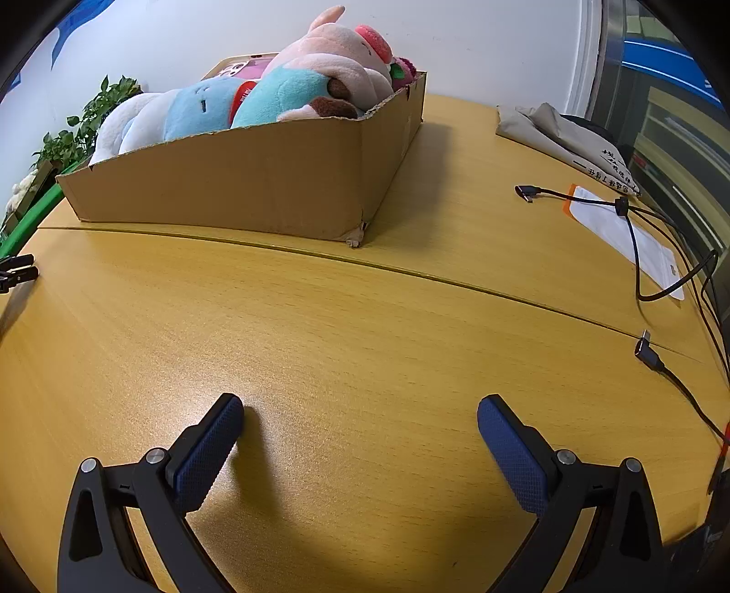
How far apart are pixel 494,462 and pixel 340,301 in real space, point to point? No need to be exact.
about 0.11 m

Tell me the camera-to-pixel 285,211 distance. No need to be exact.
about 0.17 m

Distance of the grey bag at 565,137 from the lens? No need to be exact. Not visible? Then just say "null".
about 0.33 m

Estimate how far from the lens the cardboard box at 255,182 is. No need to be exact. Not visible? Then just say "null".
about 0.15 m

